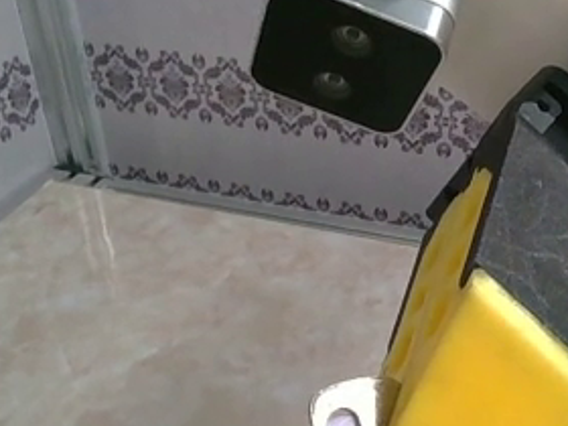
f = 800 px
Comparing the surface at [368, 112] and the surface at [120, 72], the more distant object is the surface at [120, 72].
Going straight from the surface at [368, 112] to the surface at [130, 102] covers 656 mm.
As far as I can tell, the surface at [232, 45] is 748 mm from the camera.
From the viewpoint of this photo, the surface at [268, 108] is 763 mm away.
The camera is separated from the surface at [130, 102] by 828 mm.
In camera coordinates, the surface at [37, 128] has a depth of 833 mm.
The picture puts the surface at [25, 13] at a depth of 786 mm.
